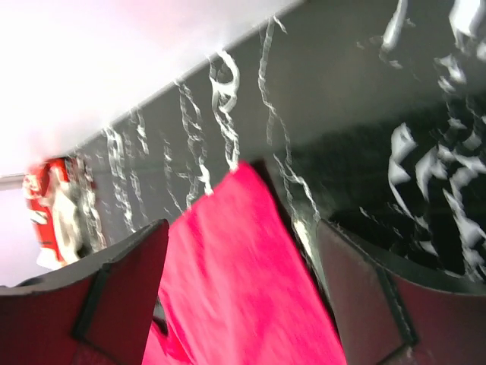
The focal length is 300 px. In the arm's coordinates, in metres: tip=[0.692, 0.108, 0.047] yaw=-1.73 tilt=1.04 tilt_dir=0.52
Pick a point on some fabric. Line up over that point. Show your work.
Fabric: at (241, 304)
Where the gripper would land: (280, 215)
Gap right in the picture ≈ -0.036 m
Gap up in the picture ≈ -0.070 m
Picture right, in the arm's axes = (cos(yaw), sin(yaw)) = (cos(-1.73), sin(-1.73)) = (-0.159, -0.987)
Picture up, in the arm's axes = (-sin(yaw), cos(yaw)) = (0.987, -0.159)
Move = gap right × picture right + gap up × picture up = -0.036 × (-0.159, -0.987) + (-0.070) × (0.987, -0.159) = (-0.063, 0.047) m
Target = tip + move = (0.692, 0.108) + (-0.063, 0.047) = (0.629, 0.155) m
Length of the move = √((-0.063)² + 0.047²) = 0.079 m
Already lined up (within 0.02 m)? 0.079 ≥ 0.02, so no
